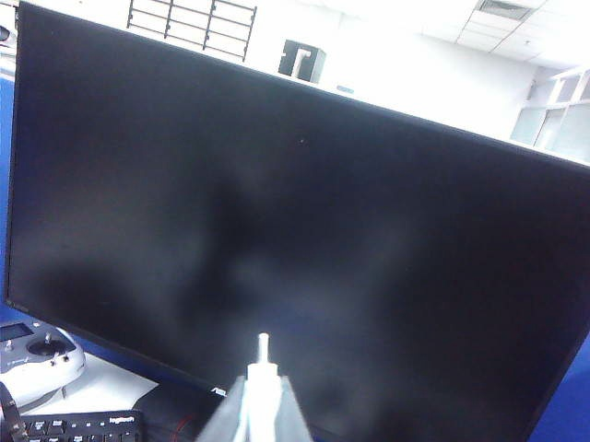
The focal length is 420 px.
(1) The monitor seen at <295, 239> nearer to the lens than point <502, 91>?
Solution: Yes
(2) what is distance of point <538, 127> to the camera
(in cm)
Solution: 444.7 cm
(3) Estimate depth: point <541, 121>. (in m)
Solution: 4.438 m
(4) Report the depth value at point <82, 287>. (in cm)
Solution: 49.8 cm
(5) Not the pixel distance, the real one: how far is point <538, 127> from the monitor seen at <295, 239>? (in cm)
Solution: 485.9 cm
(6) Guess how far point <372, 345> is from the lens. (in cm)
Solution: 42.5 cm
